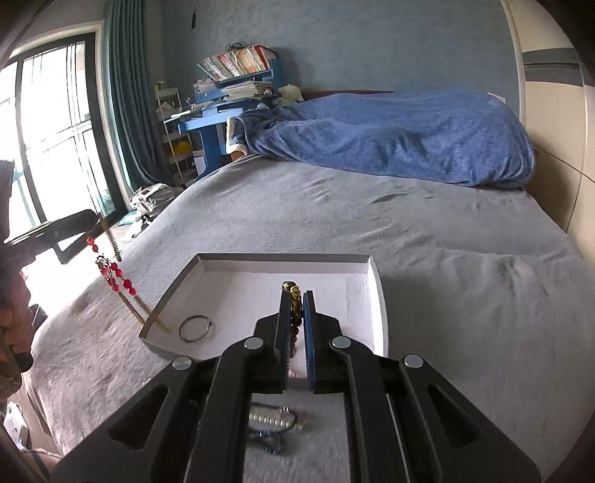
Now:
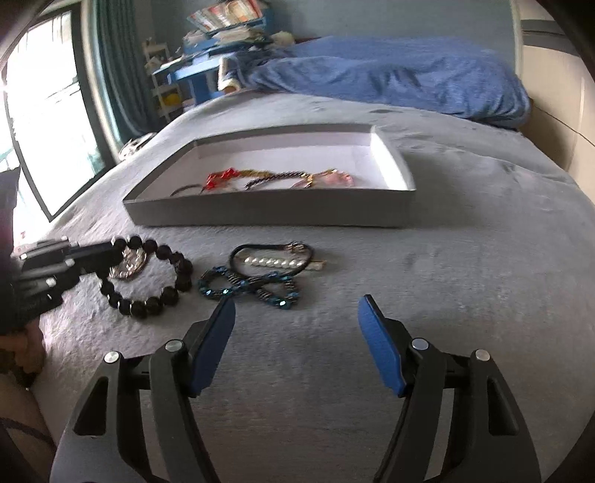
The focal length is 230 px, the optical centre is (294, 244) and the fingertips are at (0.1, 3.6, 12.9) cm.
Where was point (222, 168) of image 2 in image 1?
[226, 297]
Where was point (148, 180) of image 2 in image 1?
[158, 309]
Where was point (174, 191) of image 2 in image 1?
[182, 323]
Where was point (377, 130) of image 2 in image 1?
[373, 259]
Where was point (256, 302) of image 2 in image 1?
[256, 448]
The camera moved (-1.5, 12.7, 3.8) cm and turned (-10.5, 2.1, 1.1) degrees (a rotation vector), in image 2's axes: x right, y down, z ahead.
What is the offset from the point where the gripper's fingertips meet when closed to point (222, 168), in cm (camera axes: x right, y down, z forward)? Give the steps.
Same point in image 1: (226, 297)
Lens distortion: too large to triangulate
Depth ≈ 30.4 cm
Right of the camera ≈ -10.3 cm
Down from the camera ≈ -10.8 cm
Offset = (right, down, depth) - fingertips = (-10.3, -10.8, 30.4) - (0.1, 3.6, 12.9) = (-10.4, -14.4, 17.5) cm
Would the fingertips close on that exact spot? no
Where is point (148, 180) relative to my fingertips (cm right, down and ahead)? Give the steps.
Same point in image 1: (158, 309)
Lens distortion: too large to triangulate
Depth ≈ 24.6 cm
Right of the camera ≈ -19.0 cm
Down from the camera ≈ -8.3 cm
Offset = (right, down, depth) - fingertips = (-19.0, -8.3, 24.6) - (0.1, 3.6, 12.9) = (-19.1, -11.9, 11.7) cm
Would the fingertips close on that exact spot? no
